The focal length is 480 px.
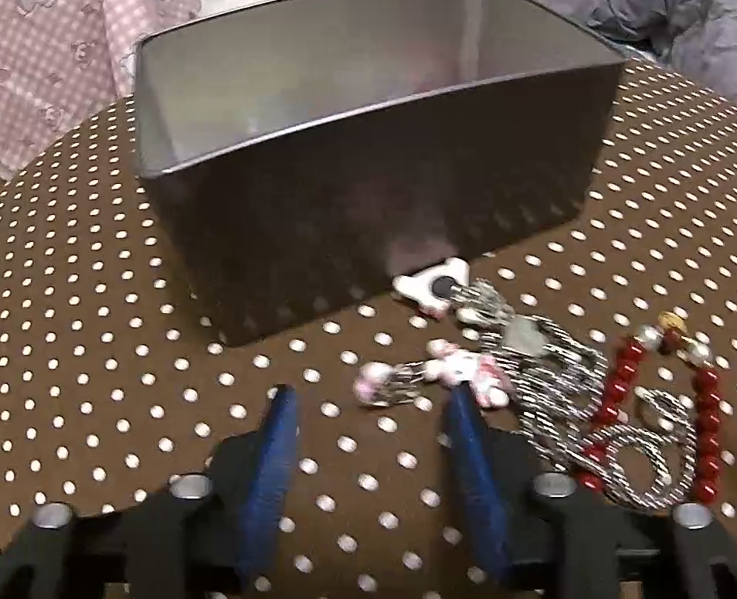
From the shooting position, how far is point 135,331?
0.15m

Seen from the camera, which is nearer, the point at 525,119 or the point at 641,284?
the point at 525,119

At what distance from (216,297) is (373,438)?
56 millimetres

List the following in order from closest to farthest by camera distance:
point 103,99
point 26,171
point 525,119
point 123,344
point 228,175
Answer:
point 228,175
point 525,119
point 123,344
point 26,171
point 103,99

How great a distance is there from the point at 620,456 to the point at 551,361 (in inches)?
1.38

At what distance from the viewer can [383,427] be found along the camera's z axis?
4.98 inches

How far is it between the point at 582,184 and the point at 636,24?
3.479ft

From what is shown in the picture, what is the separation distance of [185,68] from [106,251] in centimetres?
7.8

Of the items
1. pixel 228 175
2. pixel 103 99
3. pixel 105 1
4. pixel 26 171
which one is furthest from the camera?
pixel 103 99

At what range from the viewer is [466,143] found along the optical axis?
117 mm

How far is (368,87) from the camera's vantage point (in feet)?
0.64

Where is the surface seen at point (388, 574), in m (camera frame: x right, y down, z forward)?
(0.005, 0.067, 0.102)

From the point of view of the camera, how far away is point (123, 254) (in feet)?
0.56

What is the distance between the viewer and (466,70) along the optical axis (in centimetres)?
20.2

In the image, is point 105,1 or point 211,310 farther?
point 105,1

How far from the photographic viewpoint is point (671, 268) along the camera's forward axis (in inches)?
6.03

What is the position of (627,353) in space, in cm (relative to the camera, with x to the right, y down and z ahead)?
(7.9, 1.7, 13.0)

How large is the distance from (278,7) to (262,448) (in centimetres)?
14.9

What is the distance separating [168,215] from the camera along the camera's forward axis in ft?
0.32

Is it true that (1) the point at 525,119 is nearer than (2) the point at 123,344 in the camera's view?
Yes

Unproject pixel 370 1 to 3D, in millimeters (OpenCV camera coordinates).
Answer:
(1, -117, 162)

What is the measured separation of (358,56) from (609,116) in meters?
0.10

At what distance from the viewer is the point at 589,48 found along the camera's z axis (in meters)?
0.13
